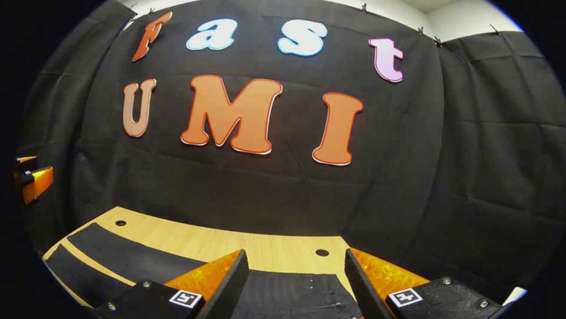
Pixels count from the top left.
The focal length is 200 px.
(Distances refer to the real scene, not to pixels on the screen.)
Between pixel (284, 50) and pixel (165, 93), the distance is 514mm.
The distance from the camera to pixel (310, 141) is 680mm.
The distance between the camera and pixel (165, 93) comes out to 619mm.
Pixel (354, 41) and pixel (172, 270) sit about 1193mm from each other.
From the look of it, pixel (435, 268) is 492mm from the camera.
